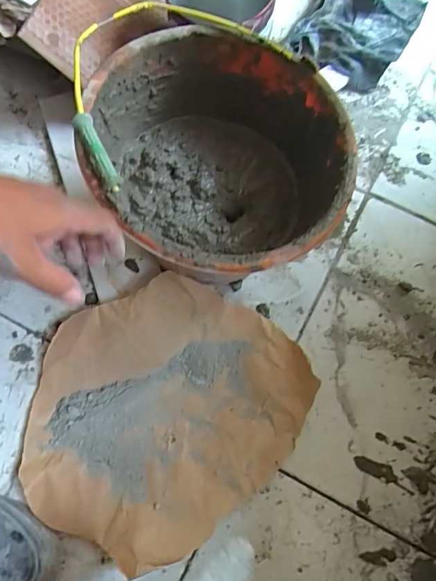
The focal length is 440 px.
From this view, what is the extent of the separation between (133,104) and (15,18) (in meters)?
0.222

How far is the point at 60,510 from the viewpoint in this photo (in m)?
0.490

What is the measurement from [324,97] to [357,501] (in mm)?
461

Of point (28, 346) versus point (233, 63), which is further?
point (28, 346)

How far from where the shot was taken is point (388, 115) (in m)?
0.687

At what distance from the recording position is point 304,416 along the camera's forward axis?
532 mm

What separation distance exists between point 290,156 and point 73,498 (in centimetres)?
47.2

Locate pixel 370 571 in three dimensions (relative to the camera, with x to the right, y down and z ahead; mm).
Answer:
(171, 315, 493)

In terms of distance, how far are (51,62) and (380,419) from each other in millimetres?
634

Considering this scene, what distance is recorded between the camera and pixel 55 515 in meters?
0.487

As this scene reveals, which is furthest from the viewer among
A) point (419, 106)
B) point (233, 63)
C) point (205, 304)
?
point (419, 106)

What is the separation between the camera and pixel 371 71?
0.684 m

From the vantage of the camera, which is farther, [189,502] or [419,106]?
[419,106]

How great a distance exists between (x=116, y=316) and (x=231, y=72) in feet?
1.048

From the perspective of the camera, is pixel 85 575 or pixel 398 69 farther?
pixel 398 69

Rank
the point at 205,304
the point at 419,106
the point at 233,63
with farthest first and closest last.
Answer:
the point at 419,106 → the point at 205,304 → the point at 233,63

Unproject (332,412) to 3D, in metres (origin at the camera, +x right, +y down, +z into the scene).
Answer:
(0.143, 0.151, 0.544)

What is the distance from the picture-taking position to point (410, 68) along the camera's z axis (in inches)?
27.91

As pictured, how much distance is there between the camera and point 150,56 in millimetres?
473

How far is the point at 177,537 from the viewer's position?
0.478m

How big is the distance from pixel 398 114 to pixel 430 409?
0.455 m

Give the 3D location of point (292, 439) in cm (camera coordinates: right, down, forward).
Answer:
(9.1, 18.1, 53.2)

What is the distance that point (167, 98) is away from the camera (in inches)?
20.81
